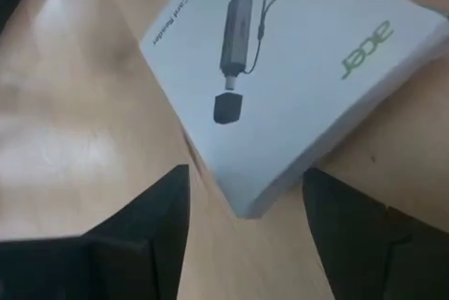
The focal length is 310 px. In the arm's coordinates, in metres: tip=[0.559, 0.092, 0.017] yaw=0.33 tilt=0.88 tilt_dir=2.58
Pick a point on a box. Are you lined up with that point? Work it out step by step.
Box: at (255, 207)
Spot straight below the gripper: (261, 182)
Error right in the picture ≈ -0.005 m
Error up in the picture ≈ -0.009 m
Picture right, in the arm's axes = (cos(yaw), sin(yaw)) = (cos(0.33), sin(0.33)) = (0.946, 0.324)
Picture up, in the arm's axes = (-sin(yaw), cos(yaw)) = (-0.324, 0.946)
Move = error right × picture right + error up × picture up = -0.005 × (0.946, 0.324) + (-0.009) × (-0.324, 0.946) = (-0.002, -0.010) m
Target = tip + move = (0.559, 0.092) + (-0.002, -0.010) = (0.557, 0.082) m
Length of the move = √((-0.002)² + (-0.010)²) = 0.010 m
Lined up (within 0.02 m)? 0.010 < 0.02, so yes
